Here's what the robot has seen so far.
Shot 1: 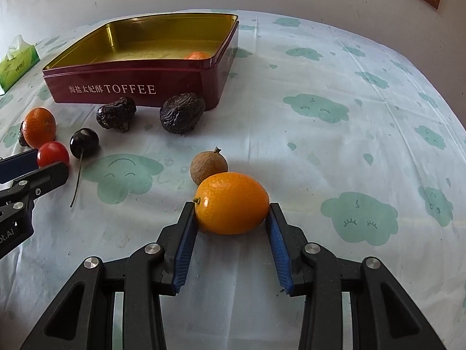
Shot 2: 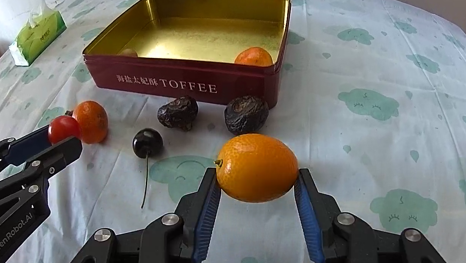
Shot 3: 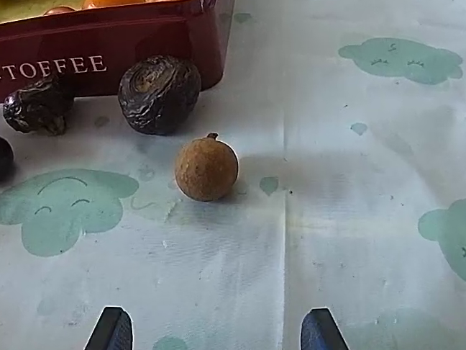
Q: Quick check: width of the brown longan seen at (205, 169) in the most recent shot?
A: It measures about 2.4 cm.
